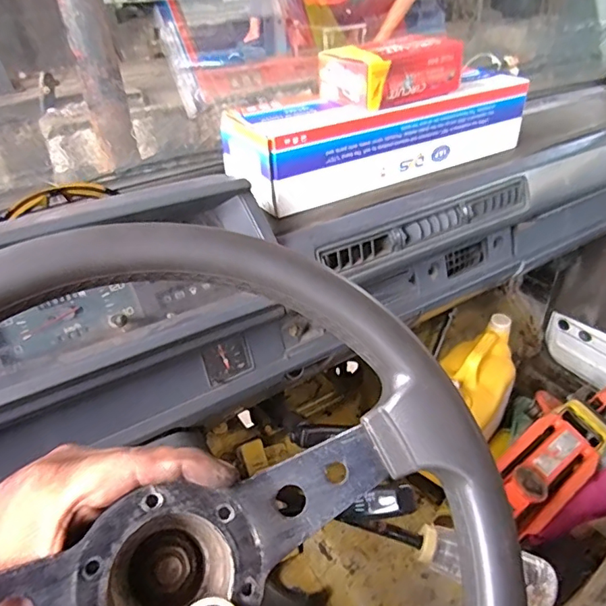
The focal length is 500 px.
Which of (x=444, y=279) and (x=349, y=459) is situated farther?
(x=444, y=279)

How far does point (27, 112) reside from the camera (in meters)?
2.48

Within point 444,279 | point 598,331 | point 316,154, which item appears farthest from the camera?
point 598,331

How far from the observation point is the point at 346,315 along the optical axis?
0.27m

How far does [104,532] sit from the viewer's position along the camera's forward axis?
0.23 meters

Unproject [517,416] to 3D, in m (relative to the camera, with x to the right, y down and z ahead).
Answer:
(0.482, 0.255, 1.126)

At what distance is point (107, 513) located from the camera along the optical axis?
0.23 m

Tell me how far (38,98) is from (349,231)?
2.51 meters

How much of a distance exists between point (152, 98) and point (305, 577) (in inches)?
83.30

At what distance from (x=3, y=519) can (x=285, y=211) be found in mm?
399

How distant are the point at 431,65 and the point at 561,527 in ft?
2.54

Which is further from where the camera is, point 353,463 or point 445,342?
point 445,342

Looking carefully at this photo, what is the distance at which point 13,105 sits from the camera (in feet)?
7.98

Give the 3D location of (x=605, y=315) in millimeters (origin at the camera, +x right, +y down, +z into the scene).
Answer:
(721, 30, 1195)

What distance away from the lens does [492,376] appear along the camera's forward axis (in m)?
1.00

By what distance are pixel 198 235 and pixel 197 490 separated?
0.414ft

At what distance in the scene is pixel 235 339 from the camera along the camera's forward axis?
54.8 cm

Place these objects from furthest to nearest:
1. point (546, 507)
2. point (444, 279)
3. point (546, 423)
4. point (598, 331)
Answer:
1. point (598, 331)
2. point (546, 423)
3. point (546, 507)
4. point (444, 279)

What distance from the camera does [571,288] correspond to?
4.095ft

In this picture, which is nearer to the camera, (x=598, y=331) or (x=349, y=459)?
(x=349, y=459)

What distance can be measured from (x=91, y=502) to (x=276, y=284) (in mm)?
135

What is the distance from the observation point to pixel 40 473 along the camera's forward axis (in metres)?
0.23

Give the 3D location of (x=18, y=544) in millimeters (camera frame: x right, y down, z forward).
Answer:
(-125, 106, 221)
